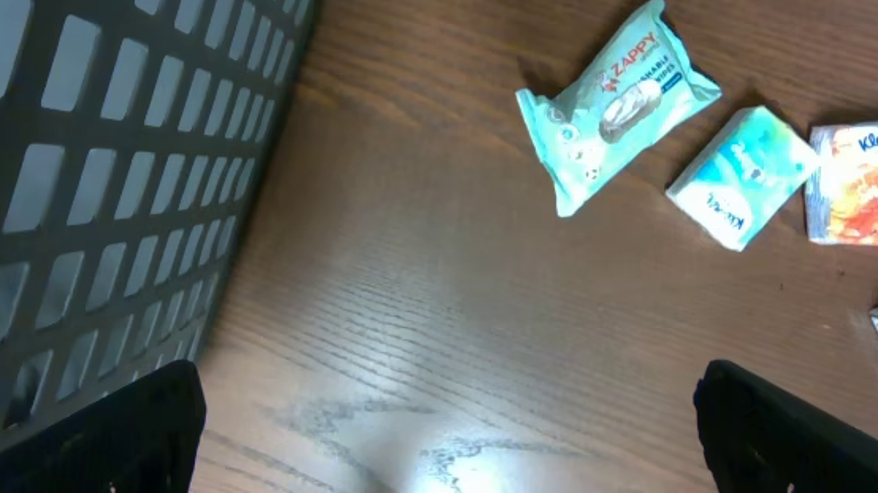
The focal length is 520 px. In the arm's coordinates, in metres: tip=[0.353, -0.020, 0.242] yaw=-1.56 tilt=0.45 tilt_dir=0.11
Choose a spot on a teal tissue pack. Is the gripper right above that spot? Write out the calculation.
Teal tissue pack: at (639, 91)
Spot straight below the gripper: (460, 255)
Error right in the image ≈ 0.103 m
Error up in the image ≈ 0.100 m
Image right, in the arm's axes = (cos(yaw), sin(yaw)) = (cos(-1.56), sin(-1.56)) = (0.011, -1.000)
Image up, in the arm's axes = (-sin(yaw), cos(yaw)) = (1.000, 0.011)
Move = error right * image right + error up * image up = 0.103 * (0.011, -1.000) + 0.100 * (1.000, 0.011) = (0.101, -0.102) m
Target = tip + move = (0.353, -0.020) + (0.101, -0.102) = (0.454, -0.122) m
Distance to move = sqrt(0.101^2 + (-0.102)^2) = 0.144 m
Lined up (within 0.02 m)? 0.144 >= 0.02, so no
